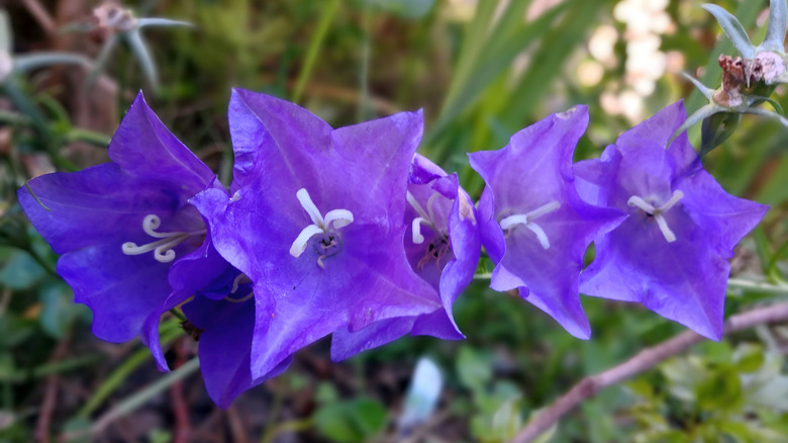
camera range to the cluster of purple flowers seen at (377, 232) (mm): 192
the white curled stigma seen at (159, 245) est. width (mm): 11
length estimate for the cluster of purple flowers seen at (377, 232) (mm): 162
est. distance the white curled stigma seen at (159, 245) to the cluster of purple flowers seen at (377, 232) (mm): 54
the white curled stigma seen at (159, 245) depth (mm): 206
